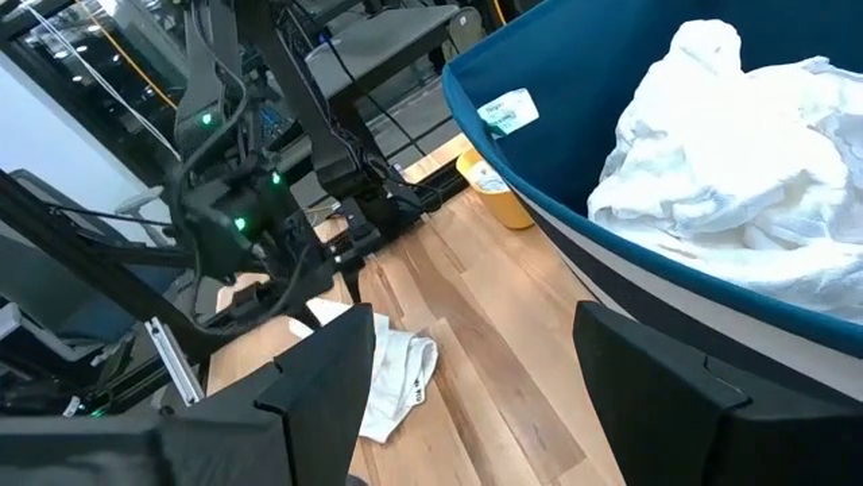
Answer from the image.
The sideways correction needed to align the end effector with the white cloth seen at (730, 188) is 0.16 m right.
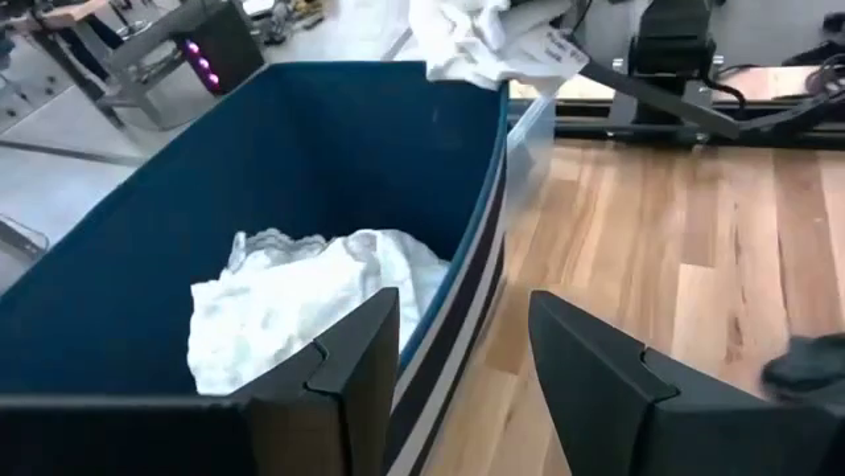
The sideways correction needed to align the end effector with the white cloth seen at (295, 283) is 0.12 m left.
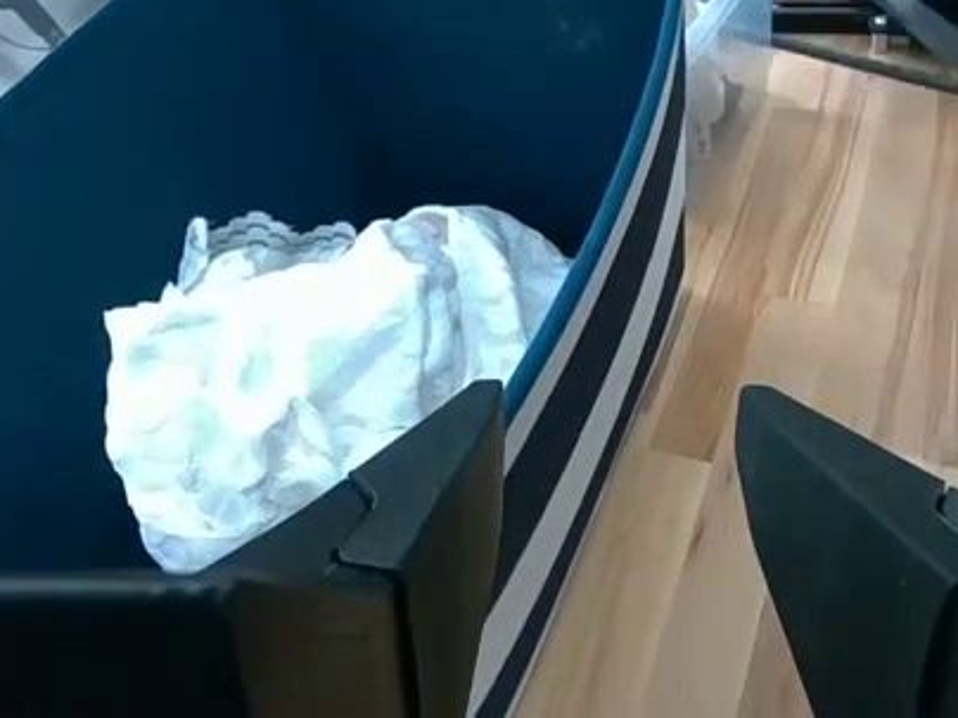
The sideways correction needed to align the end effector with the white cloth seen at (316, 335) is 0.11 m left.
